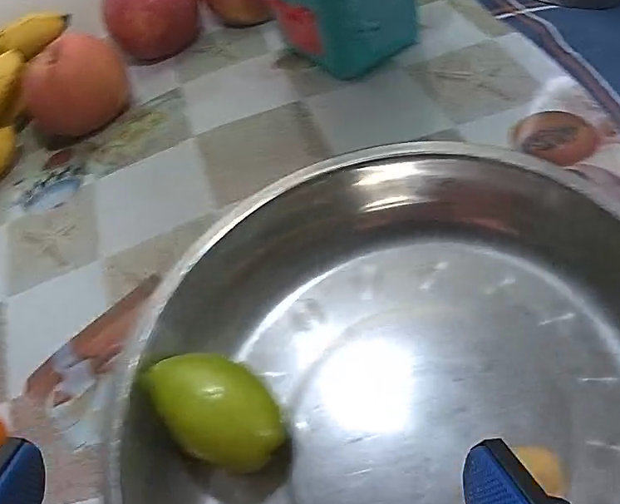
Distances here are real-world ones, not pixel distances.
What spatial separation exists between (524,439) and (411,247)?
0.095 metres

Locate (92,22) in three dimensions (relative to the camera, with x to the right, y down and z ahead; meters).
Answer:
(-0.183, -0.206, 0.386)

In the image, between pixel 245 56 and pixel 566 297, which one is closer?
pixel 566 297

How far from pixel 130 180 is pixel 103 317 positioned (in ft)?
0.292

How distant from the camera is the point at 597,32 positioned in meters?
0.292

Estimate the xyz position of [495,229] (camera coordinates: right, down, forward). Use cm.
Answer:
(8.2, -1.1, 21.3)

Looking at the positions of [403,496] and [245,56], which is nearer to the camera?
[403,496]

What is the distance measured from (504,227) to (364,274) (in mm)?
66

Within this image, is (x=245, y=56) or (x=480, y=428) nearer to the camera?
(x=480, y=428)

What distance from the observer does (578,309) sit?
193 mm

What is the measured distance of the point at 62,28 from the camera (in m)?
0.329

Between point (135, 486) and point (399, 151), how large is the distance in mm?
171

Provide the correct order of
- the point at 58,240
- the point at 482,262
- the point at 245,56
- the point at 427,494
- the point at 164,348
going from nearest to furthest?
the point at 427,494
the point at 164,348
the point at 482,262
the point at 58,240
the point at 245,56

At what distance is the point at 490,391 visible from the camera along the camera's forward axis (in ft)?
0.609

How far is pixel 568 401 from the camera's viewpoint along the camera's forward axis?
0.176 m

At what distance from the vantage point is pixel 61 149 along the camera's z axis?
324mm

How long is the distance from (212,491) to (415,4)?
0.288 metres

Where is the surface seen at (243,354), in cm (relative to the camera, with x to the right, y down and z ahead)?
(-2.7, 4.3, 20.9)

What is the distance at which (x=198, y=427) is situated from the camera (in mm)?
166

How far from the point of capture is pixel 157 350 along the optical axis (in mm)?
190

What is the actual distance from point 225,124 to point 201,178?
0.140 feet

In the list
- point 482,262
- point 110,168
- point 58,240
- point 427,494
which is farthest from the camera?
point 110,168

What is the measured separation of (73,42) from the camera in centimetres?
28.7
